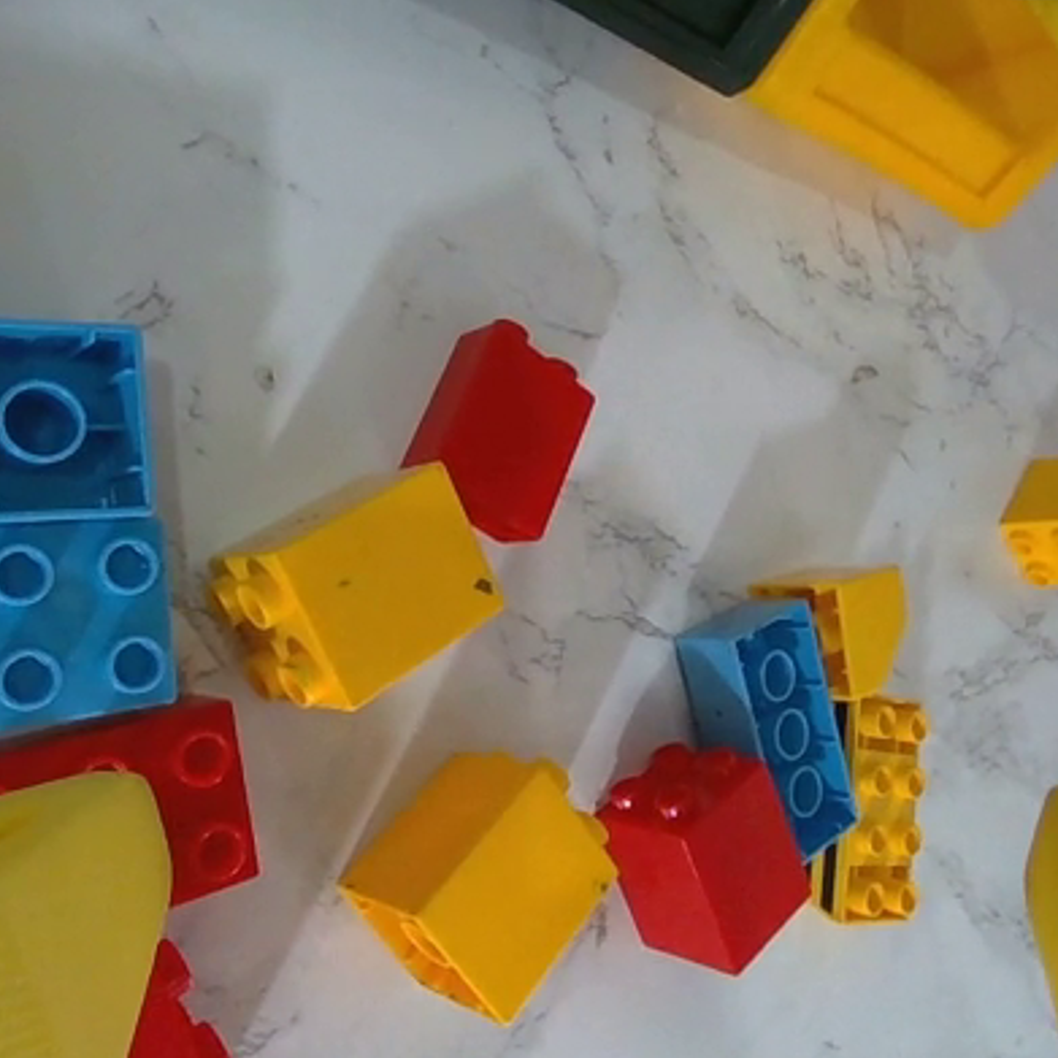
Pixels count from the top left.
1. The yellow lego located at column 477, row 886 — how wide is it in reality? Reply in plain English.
That'd be about 4.3 cm.
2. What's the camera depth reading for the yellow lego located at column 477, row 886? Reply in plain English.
Maybe 19.9 cm.
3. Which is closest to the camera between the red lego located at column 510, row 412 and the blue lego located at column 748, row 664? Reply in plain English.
The red lego, by the look of it.
